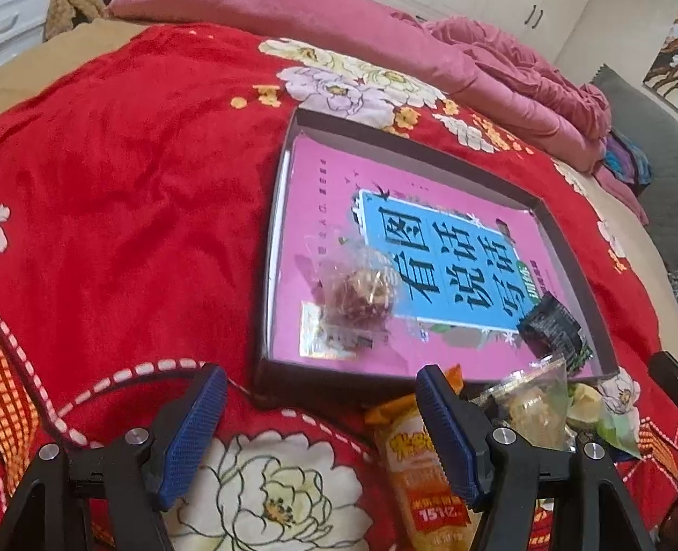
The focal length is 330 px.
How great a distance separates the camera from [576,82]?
179.2 cm

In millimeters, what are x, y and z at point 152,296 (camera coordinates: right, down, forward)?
(-92, 10, 145)

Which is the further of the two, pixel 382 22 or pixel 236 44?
pixel 382 22

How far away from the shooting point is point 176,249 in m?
0.168

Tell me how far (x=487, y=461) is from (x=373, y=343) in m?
0.115

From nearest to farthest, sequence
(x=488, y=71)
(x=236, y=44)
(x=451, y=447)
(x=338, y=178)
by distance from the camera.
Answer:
(x=451, y=447) → (x=338, y=178) → (x=236, y=44) → (x=488, y=71)

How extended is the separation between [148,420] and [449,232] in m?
0.253

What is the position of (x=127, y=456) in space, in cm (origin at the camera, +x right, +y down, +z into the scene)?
(-5.1, 4.4, 5.9)

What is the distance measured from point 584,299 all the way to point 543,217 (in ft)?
0.380

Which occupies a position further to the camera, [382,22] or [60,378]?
[382,22]

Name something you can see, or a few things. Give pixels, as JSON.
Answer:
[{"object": "clear-wrapped sweet", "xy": [358, 291]}]

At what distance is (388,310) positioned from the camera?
166 millimetres

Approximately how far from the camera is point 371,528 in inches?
4.62

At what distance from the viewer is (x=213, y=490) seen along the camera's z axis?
0.337 ft

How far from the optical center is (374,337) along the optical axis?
18.2 cm

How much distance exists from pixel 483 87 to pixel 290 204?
2.017ft

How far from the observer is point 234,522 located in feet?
0.323

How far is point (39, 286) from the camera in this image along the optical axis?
0.393 ft
